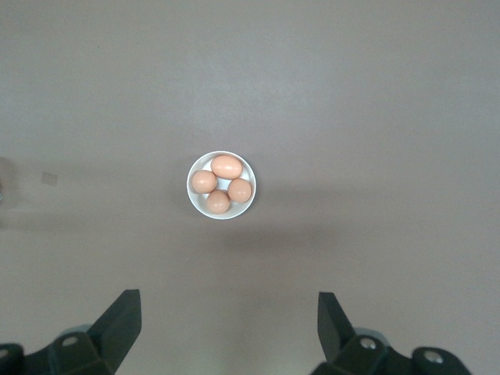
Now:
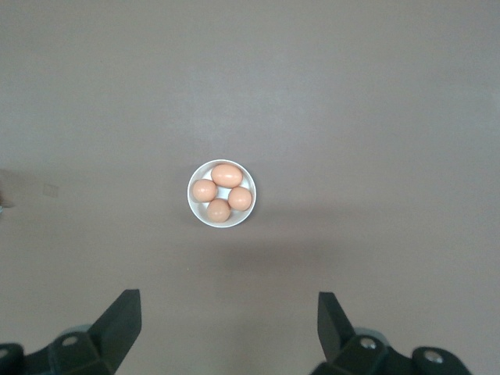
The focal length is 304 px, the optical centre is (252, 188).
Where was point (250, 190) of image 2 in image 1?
[250, 181]
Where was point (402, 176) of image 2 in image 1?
[405, 170]
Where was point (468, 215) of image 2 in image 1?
[470, 210]
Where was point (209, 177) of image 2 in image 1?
[209, 168]
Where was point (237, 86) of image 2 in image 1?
[239, 75]
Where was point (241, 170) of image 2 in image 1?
[241, 162]
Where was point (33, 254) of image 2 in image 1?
[33, 242]
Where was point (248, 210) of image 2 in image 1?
[247, 202]
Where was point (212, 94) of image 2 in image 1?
[212, 82]
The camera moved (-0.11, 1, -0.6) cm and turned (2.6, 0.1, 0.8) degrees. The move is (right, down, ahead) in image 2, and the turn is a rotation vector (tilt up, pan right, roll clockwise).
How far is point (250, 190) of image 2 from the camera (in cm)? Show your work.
Match in image 1: (250, 181)
Lens distortion: small
Corrected for the turn = (250, 181) rotated by (-2.6, -0.1, -0.8) degrees = (249, 195)
Disparity in y = 195 - 190 = 5 px, too small to triangulate
Depth: about 54.9 cm
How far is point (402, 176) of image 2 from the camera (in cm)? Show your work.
Match in image 1: (405, 170)
Lens distortion: small
Corrected for the turn = (405, 170) rotated by (-2.6, -0.1, -0.8) degrees = (404, 182)
Disparity in y = 182 - 176 = 6 px, too small to triangulate
Depth: about 56.0 cm
